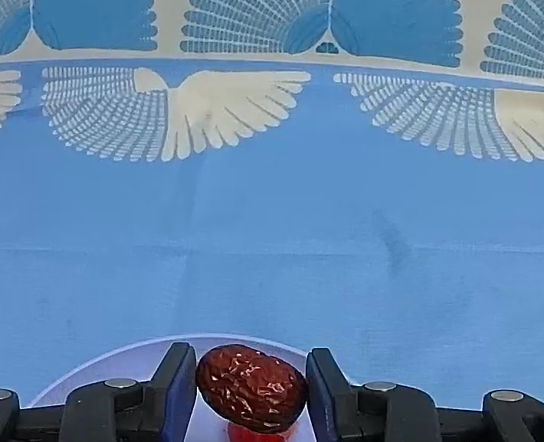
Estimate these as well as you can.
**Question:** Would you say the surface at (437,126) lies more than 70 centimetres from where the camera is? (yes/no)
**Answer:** no

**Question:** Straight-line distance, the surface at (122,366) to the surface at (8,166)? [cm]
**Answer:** Best guess: 28.7 centimetres.

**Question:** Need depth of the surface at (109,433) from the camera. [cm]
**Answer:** It's 7.9 centimetres away.

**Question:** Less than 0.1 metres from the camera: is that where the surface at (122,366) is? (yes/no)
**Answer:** no

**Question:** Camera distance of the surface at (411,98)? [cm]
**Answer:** 52.2 centimetres.

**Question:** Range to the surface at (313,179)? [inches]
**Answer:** 17.4 inches or so.

